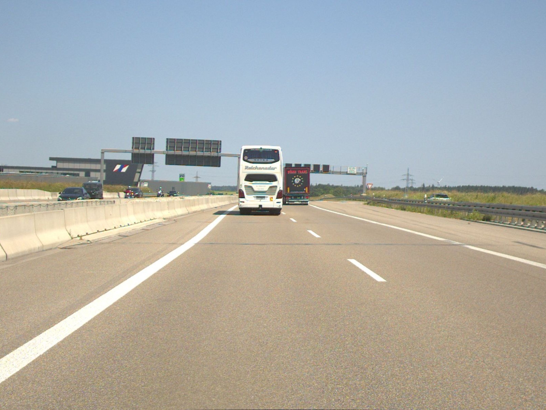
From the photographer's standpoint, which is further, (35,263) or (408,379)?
(35,263)

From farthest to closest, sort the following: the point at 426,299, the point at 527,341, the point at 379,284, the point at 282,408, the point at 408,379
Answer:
the point at 379,284, the point at 426,299, the point at 527,341, the point at 408,379, the point at 282,408

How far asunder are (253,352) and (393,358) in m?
1.31

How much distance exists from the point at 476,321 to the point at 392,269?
872 cm

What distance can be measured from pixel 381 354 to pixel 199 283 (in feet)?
27.1

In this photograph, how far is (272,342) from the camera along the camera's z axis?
11.7 meters

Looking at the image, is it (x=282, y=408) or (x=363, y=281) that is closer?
(x=282, y=408)

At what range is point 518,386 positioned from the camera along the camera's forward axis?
9.27 meters

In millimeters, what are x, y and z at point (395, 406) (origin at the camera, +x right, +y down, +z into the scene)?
(875, 1427, 8343)

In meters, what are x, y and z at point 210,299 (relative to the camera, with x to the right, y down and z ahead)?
(-0.87, 1.30, 16.14)

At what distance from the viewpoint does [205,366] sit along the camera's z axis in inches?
397

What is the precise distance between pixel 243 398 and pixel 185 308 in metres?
6.36

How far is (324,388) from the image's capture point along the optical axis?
9.09m

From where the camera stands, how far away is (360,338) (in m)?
12.1

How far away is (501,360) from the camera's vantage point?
35.0ft

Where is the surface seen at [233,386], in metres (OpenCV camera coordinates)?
(-0.31, 1.41, 9.12)

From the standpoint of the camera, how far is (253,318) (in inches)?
547

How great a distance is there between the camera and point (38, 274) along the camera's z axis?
20.1 meters

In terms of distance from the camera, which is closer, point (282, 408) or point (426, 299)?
point (282, 408)

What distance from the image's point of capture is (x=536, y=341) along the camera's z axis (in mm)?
12016

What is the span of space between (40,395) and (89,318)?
5.11m

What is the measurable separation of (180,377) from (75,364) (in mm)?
1083

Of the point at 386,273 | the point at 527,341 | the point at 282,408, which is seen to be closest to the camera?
the point at 282,408
